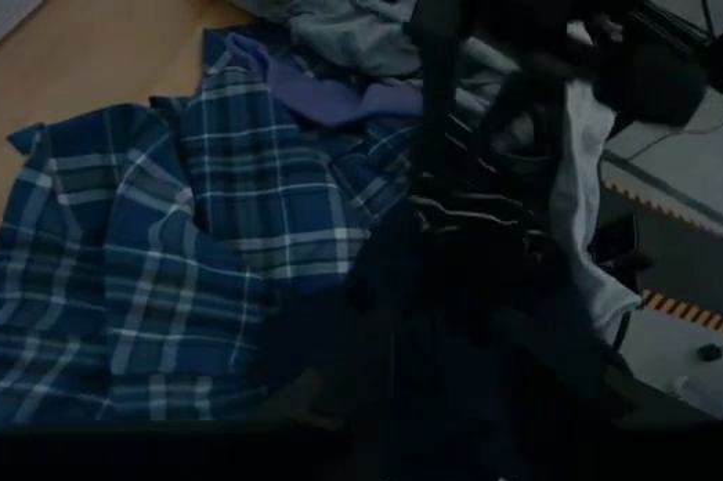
Getting the fingertips onto the plaid requires moving 11.5 centimeters to the left, 0.1 centimeters up and 12.2 centimeters forward.
The small purple garment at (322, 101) lies roughly 22.4 centimeters from the fingertips.
